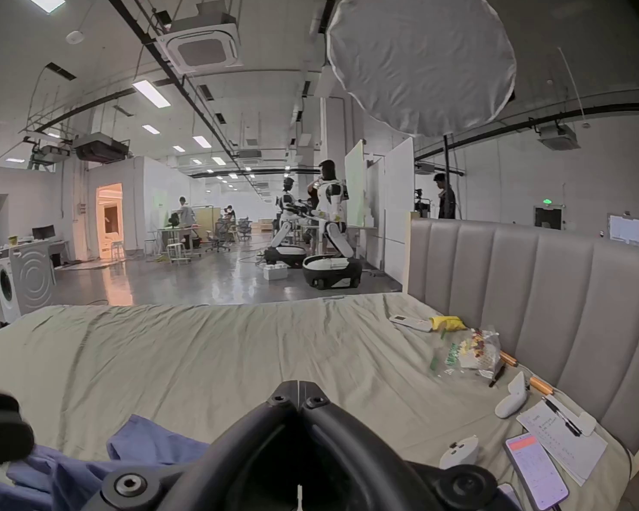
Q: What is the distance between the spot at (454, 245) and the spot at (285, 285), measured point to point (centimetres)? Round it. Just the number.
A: 258
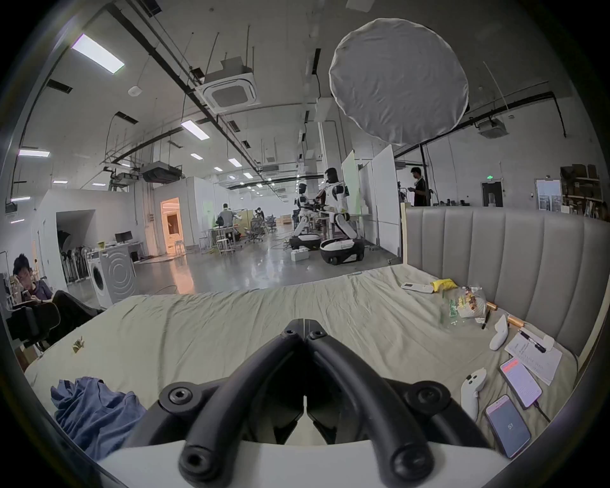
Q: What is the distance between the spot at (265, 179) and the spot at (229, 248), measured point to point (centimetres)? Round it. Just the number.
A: 361
